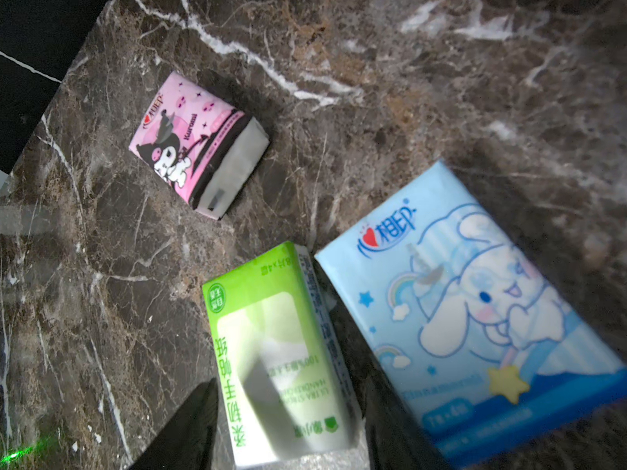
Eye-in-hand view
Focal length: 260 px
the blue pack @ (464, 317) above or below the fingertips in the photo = above
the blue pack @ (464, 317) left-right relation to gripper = right
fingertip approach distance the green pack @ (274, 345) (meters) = 0.013
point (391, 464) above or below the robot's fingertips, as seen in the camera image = below
